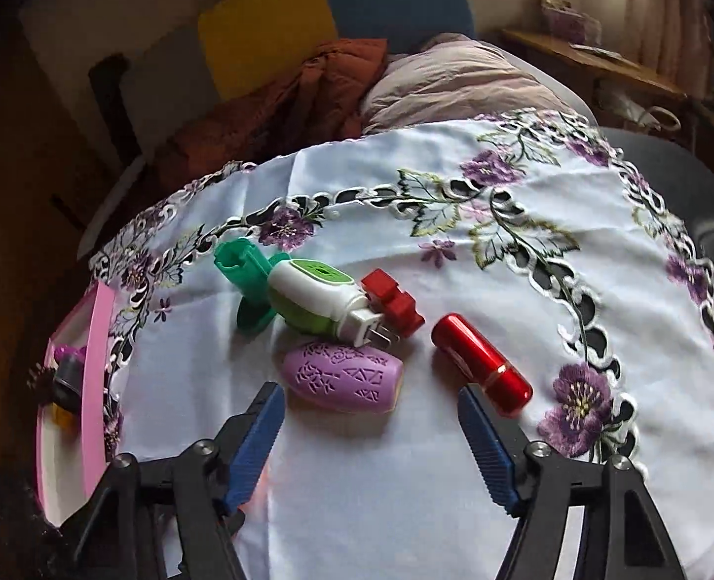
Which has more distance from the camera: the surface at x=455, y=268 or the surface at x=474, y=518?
surface at x=455, y=268

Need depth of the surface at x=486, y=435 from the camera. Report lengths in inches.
3.1

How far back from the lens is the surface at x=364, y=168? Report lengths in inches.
12.2

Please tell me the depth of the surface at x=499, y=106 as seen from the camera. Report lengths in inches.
14.2

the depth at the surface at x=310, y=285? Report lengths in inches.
7.0

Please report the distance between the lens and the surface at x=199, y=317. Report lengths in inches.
9.7

